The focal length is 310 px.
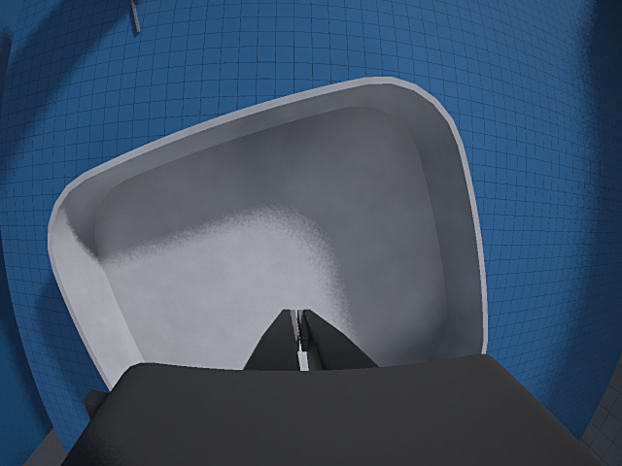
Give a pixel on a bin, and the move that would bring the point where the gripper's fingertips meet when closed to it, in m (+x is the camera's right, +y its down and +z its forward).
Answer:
(279, 234), offset (-0.015, -0.036, 0.073)

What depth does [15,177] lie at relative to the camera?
0.579 feet

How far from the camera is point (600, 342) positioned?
0.287 metres

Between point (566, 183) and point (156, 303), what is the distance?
388mm

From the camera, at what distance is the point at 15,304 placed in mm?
193

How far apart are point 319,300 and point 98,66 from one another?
0.250m

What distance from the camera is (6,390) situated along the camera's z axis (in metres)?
0.313

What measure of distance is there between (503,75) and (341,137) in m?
0.169

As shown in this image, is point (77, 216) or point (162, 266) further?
point (162, 266)

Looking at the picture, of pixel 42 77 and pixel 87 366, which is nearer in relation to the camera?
pixel 42 77

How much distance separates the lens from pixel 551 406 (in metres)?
0.291

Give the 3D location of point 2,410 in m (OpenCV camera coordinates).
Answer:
(-0.548, 0.332, 0.287)

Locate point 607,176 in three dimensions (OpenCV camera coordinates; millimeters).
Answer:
(358, -66, 246)

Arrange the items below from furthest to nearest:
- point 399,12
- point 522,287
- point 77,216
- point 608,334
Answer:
point 608,334, point 522,287, point 399,12, point 77,216

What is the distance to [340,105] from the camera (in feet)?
0.620

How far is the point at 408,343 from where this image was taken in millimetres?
235

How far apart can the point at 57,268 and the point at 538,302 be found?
407 millimetres

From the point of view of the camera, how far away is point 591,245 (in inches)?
10.02
